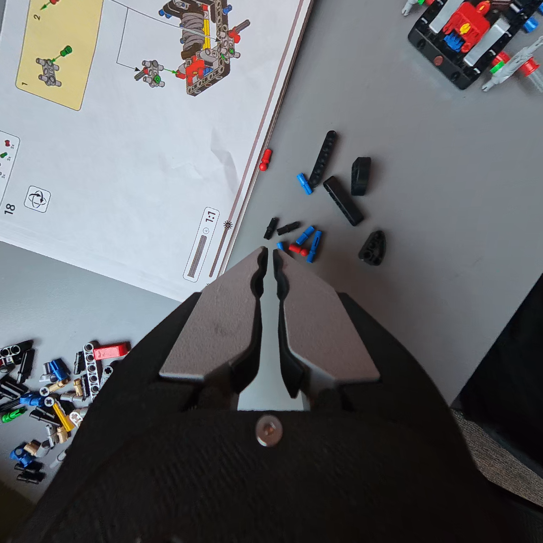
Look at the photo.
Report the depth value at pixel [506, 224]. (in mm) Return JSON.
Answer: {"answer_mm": 171}
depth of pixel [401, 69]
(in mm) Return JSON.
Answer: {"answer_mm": 163}
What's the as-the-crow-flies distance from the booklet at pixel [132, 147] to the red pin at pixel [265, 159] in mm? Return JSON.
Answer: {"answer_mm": 95}
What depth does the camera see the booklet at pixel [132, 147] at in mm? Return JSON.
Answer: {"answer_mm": 162}
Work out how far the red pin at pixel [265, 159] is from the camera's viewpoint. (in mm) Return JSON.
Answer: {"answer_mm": 163}
